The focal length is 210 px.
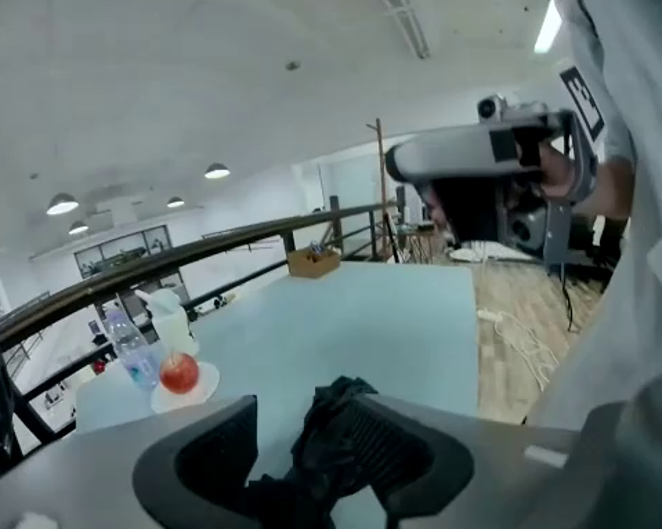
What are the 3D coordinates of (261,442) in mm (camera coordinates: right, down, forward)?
(-97, 260, 227)

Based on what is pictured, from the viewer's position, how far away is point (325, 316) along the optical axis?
60.1cm

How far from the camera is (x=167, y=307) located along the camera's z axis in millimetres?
397

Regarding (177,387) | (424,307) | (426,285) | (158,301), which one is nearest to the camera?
(177,387)

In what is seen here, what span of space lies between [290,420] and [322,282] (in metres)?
0.665

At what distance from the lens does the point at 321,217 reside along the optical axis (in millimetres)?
1561

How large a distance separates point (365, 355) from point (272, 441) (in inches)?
9.95

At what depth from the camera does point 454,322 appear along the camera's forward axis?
496 millimetres

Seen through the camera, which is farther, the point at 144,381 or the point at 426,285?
the point at 426,285

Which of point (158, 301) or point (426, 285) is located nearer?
point (158, 301)

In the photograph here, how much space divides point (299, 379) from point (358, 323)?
0.782 ft

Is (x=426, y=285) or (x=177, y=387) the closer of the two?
(x=177, y=387)

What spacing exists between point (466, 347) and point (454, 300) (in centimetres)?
24.4

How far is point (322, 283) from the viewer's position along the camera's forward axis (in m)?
0.889

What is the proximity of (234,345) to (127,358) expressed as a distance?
0.862 ft

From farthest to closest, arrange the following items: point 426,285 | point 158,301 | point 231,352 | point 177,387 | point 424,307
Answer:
1. point 426,285
2. point 424,307
3. point 231,352
4. point 158,301
5. point 177,387

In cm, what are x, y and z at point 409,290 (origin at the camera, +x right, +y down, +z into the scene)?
(28.3, 8.9, 72.6)

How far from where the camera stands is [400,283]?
800mm

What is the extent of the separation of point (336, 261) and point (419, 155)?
0.963 m

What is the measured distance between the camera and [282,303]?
0.738 metres

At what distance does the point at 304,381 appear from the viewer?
0.354 meters

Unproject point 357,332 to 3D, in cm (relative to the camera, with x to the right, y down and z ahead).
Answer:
(6.9, 17.0, 50.7)

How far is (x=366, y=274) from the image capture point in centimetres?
95.6
